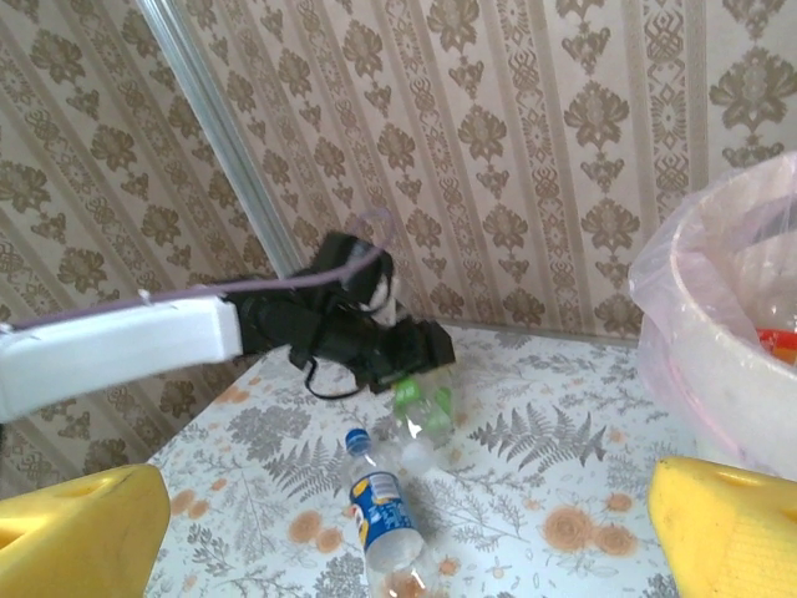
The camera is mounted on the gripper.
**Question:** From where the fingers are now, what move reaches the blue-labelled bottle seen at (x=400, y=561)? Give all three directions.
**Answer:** Left by 0.1 centimeters; down by 34.8 centimeters; forward by 24.1 centimeters

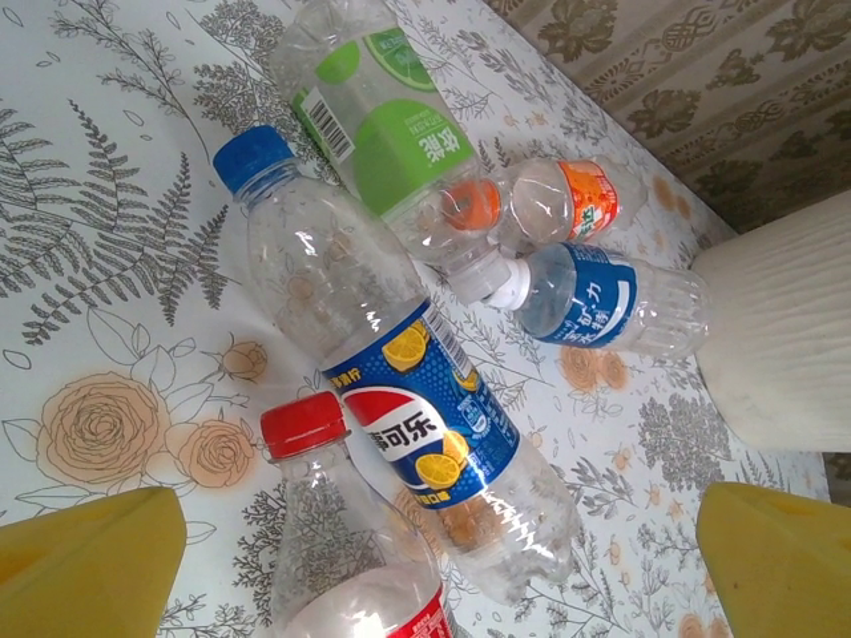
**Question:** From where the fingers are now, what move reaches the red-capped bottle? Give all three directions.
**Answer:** Left by 2.7 centimeters; down by 8.2 centimeters; forward by 5.0 centimeters

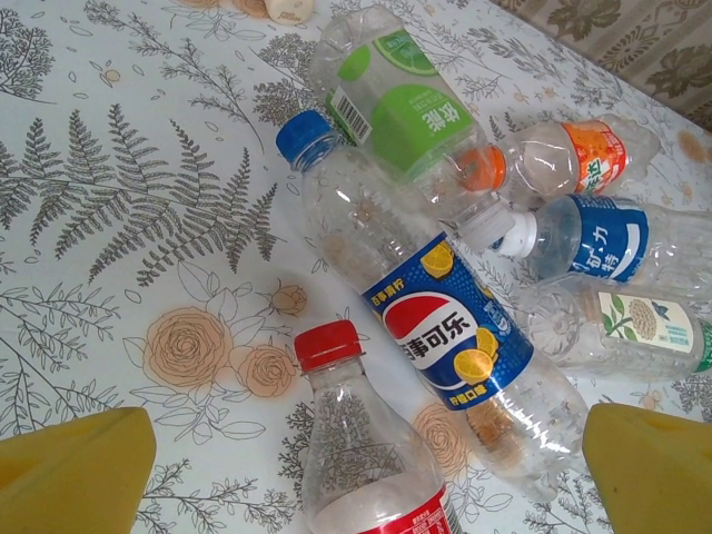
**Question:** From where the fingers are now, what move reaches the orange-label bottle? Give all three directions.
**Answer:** Right by 16.4 centimeters; up by 1.5 centimeters; forward by 23.7 centimeters

